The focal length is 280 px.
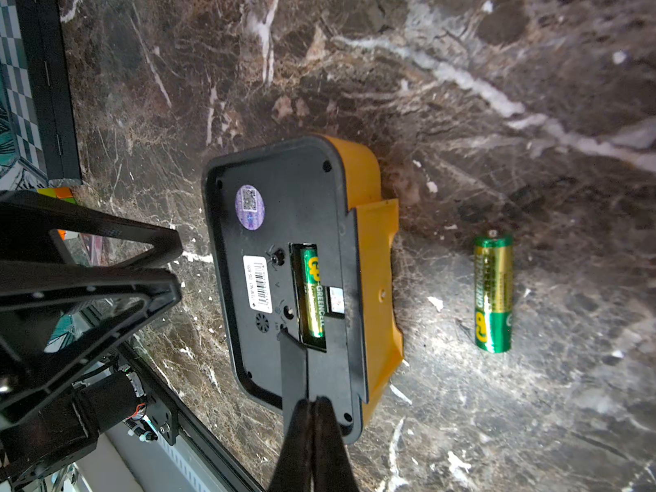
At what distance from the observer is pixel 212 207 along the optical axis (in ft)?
0.54

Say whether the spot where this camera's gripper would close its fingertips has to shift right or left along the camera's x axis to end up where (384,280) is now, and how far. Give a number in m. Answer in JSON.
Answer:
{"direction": "right", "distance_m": 0.033}

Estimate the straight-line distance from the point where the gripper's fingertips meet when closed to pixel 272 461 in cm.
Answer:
21.9

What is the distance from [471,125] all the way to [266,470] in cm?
31.6

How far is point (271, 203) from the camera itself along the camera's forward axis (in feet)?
0.47

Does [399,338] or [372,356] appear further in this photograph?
[399,338]

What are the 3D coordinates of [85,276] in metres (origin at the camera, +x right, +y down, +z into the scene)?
(-0.096, 0.011, 0.103)

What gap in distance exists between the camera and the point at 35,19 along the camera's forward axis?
0.938 feet

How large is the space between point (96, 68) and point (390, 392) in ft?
1.32

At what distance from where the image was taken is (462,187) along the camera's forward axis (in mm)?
129

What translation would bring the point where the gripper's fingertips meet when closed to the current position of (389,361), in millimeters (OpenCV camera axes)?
(38, 4, 54)

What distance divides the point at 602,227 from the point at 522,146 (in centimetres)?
3.9

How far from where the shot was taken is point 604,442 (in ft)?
0.40

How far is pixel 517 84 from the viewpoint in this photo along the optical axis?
113 mm

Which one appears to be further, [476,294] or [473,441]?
[473,441]

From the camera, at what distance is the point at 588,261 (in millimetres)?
113

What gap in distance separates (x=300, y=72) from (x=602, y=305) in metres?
0.17

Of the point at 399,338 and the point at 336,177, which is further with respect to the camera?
the point at 399,338

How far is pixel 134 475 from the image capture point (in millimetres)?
520

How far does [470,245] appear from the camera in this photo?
132 mm

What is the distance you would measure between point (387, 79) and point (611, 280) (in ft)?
0.39

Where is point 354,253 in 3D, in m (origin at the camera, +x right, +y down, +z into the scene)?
(0.011, 0.003, 0.118)

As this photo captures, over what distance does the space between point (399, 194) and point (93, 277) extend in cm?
14.1

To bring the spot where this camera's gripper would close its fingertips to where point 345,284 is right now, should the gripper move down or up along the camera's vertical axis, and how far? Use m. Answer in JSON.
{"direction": "up", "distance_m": 0.037}

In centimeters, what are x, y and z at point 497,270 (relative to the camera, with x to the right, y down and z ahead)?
(6.9, 0.9, 11.7)
